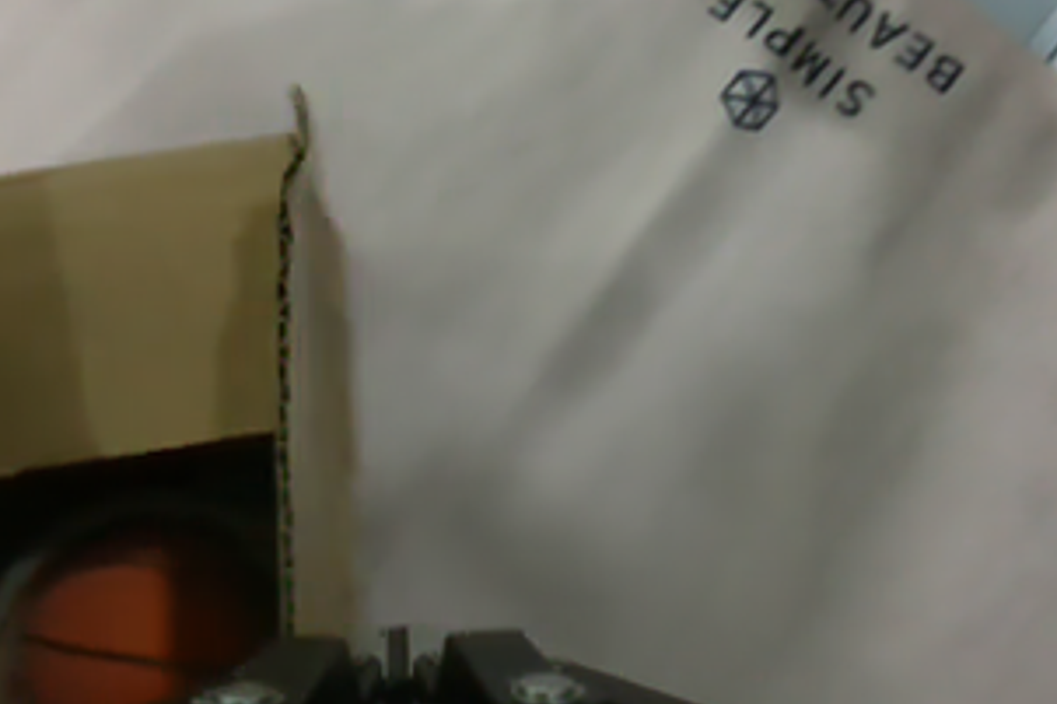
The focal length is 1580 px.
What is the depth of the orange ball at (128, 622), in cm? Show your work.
Physical size ≈ 5.5 cm
Edges: (25, 661), (251, 576)
Size in the image = √((251 - 25)² + (661 - 576)²) = 241 px
Depth = focal length × physical size / size in the image = 1580 × 5.5 / 241 = 36.1 cm
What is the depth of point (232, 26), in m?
0.449
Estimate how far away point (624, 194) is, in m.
0.448
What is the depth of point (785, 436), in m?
0.441
